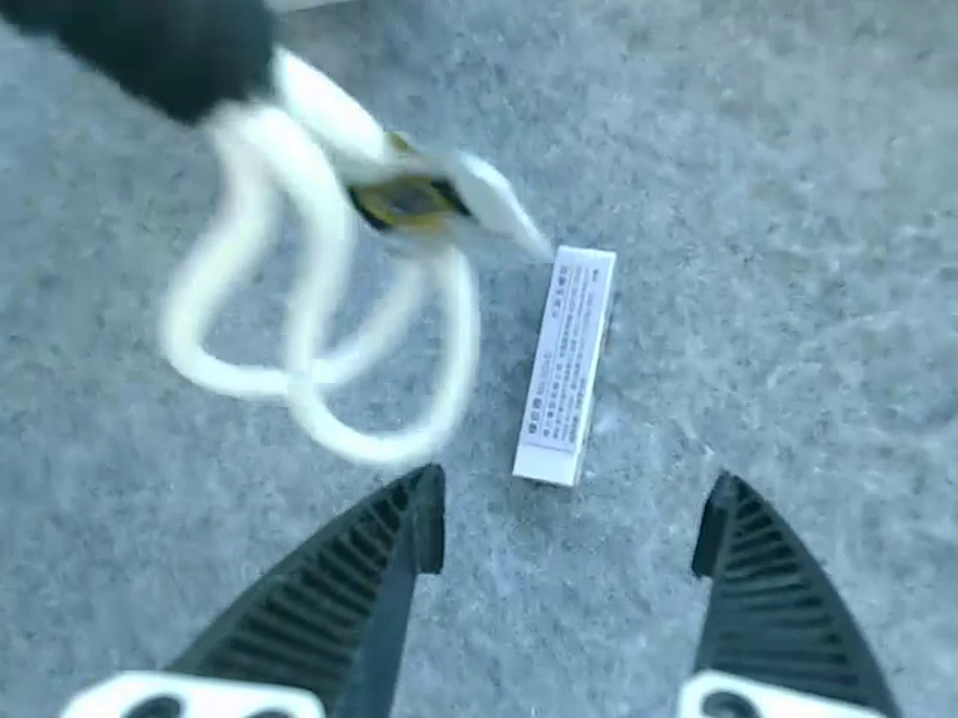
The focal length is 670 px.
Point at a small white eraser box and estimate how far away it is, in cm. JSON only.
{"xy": [557, 418], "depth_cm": 16.9}
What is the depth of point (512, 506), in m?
0.182
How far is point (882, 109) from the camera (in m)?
0.184
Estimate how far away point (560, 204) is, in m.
0.197
